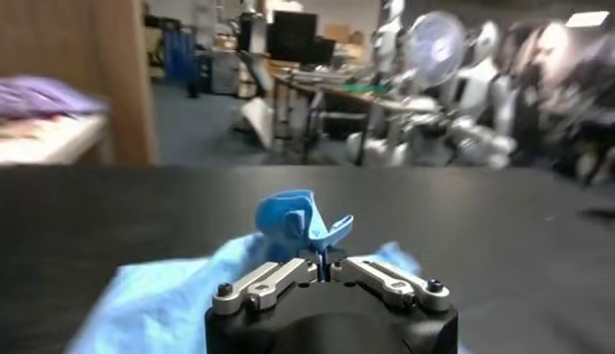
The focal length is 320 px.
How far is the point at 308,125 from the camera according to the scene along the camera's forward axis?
2.26 m

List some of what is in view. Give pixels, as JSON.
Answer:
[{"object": "shirt", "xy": [164, 293]}]

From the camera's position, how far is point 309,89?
2.20 m

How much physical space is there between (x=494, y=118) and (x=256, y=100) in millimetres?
2339

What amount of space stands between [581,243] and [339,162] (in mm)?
2644

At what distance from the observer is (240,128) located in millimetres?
3624

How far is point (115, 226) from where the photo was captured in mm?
397

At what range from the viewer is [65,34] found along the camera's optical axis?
41.64 inches

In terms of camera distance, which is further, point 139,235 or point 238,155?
point 238,155

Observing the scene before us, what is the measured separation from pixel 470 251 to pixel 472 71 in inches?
69.86

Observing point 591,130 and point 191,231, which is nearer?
point 191,231

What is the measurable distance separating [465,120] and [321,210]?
1.45 metres

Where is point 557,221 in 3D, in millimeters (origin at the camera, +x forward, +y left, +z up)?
(552, -440, -76)

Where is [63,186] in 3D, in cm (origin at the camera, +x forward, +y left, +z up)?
(47.7, 37.3, -1.1)

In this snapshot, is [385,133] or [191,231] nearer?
[191,231]

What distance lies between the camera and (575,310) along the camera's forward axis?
1.148 ft

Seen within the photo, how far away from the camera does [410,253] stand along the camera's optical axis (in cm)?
41.7

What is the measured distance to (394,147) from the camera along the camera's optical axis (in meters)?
1.85
